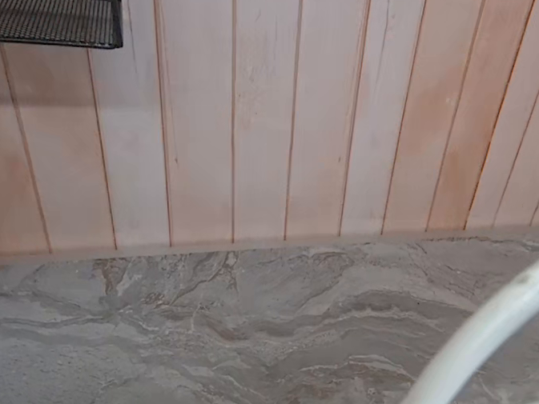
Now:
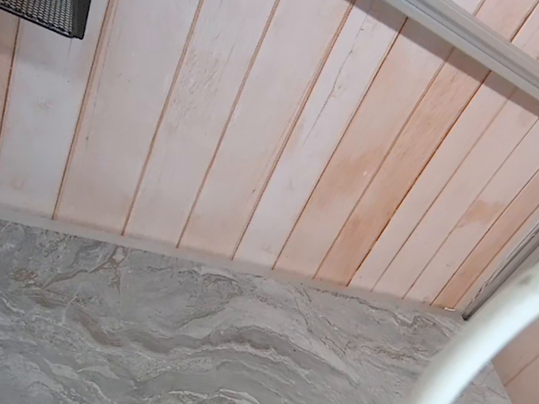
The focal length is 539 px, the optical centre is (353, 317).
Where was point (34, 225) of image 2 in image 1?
[154, 254]
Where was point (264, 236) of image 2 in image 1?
[364, 202]
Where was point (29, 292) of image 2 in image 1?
[160, 311]
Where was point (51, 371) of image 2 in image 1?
[190, 374]
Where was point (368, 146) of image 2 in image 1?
[442, 69]
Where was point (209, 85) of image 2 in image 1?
[266, 66]
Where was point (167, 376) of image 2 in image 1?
[296, 355]
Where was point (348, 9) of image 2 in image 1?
out of view
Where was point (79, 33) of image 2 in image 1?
[118, 42]
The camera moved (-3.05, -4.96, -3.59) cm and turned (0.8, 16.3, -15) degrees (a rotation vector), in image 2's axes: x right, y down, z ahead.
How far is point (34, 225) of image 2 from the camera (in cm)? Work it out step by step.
Same point in image 1: (154, 254)
Lens distortion: small, but non-square pixels can throw off triangulation
Depth ≈ 58.8 cm
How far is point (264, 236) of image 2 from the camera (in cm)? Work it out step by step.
Same point in image 1: (364, 202)
Lens distortion: small, but non-square pixels can throw off triangulation
Depth ≈ 75.9 cm
